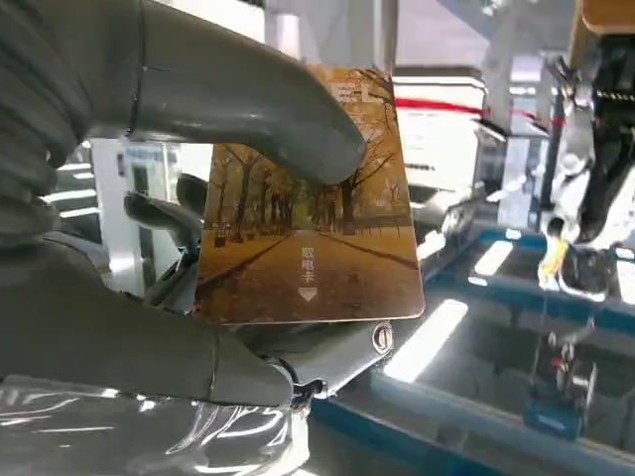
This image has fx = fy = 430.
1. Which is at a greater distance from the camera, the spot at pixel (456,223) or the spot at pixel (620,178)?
spot at pixel (456,223)
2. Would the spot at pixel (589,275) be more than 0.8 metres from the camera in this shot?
Yes.
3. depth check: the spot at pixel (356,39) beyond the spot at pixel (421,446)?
No.
